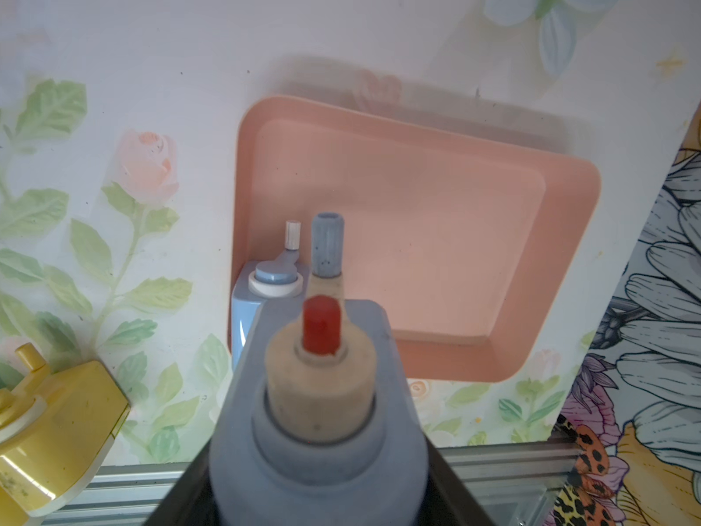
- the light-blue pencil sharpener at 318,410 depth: 6.1 cm.
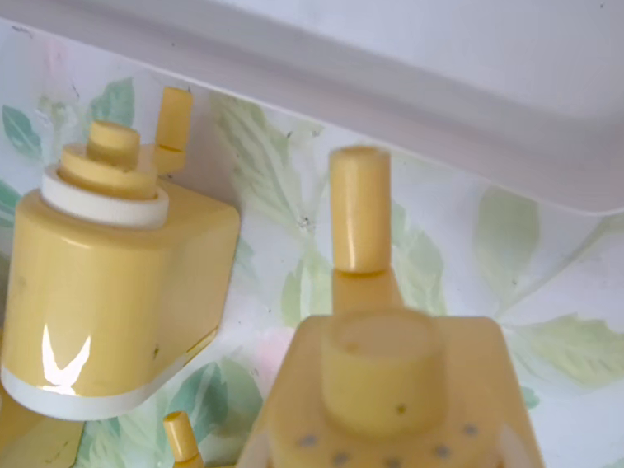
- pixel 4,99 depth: 26.0 cm.
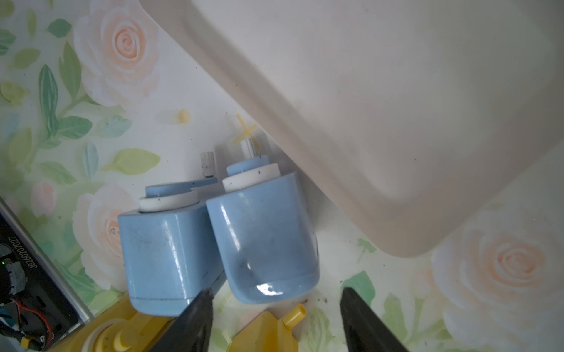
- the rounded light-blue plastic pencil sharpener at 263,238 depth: 10.8 cm.
